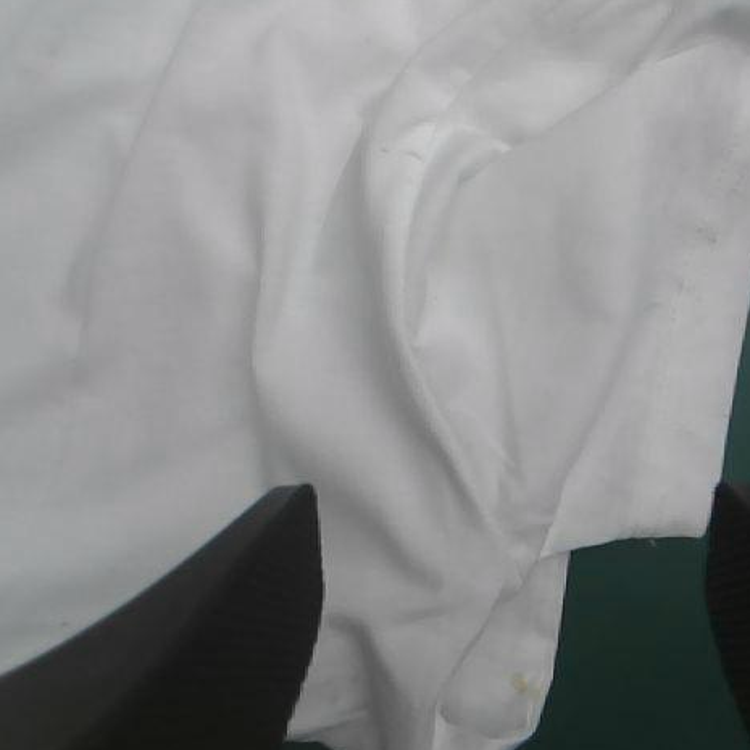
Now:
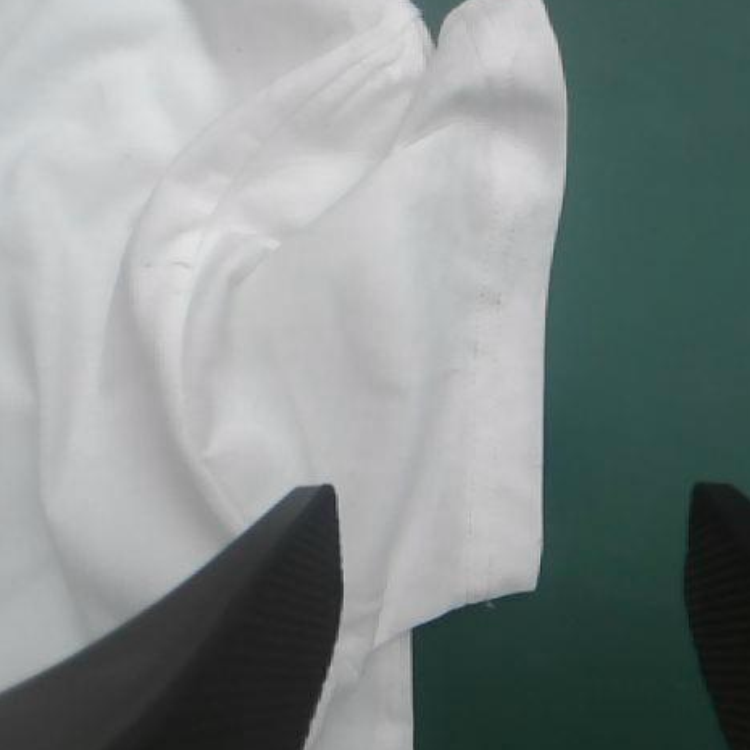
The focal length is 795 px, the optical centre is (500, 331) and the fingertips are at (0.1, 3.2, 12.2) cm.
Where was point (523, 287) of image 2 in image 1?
[742, 228]
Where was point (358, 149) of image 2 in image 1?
[604, 59]
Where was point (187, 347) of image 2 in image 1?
[412, 237]
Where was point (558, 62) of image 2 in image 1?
out of view
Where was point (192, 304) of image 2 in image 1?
[420, 195]
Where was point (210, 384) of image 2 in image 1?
[427, 277]
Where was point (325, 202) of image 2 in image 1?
[560, 111]
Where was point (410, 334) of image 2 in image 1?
[624, 259]
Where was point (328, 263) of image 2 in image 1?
[555, 174]
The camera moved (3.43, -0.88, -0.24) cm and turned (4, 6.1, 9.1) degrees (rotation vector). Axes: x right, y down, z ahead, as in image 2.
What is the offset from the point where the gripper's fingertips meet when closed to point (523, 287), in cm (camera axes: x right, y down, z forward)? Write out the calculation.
Same point in image 1: (742, 228)
Lens distortion: small
Corrected for the turn = (742, 228) rotated by (-4, -6.1, -9.1) degrees = (637, 257)
Parallax in x = 637 - 523 = 114 px
Pixels from centre = 637 - 500 = 137 px
Depth = (focal length * move right - pixels from centre * move ahead) / parallax = (795 * 3.43 - 137 * (-0.24)) / 114 = (2726.85 - (-32.88)) / 114 = 2759.73 / 114 = 24.2 cm
Right of the camera = (x - centre x) * depth / focal length = (523 - 500) * 24.2 / 795 = 0.7 cm
Down from the camera = (y - centre y) * depth / focal length = (287 - 331) * 24.2 / 795 = -1.3 cm
From the fingertips = (right, down, depth) - fingertips = (0.7, -1.3, 24.2) - (0.1, 3.2, 12.2) = (0.6, -4.5, 12.0) cm
Would closing now pinch that exact spot? no
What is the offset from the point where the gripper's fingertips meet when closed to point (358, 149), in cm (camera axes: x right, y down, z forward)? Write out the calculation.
Same point in image 1: (604, 59)
Lens distortion: small
Corrected for the turn = (604, 59) rotated by (-4, -6.1, -9.1) degrees = (479, 115)
Parallax in x = 479 - 358 = 121 px
Pixels from centre = 479 - 500 = -21 px
Depth = (focal length * move right - pixels from centre * move ahead) / parallax = (795 * 3.43 - (-21) * (-0.24)) / 121 = (2726.85 - 5.04) / 121 = 2721.81 / 121 = 22.5 cm
Right of the camera = (x - centre x) * depth / focal length = (358 - 500) * 22.5 / 795 = -4.0 cm
Down from the camera = (y - centre y) * depth / focal length = (149 - 331) * 22.5 / 795 = -5.2 cm
From the fingertips = (right, down, depth) - fingertips = (-4.0, -5.2, 22.5) - (0.1, 3.2, 12.2) = (-4.1, -8.4, 10.3) cm
Would closing now pinch that exact spot? no
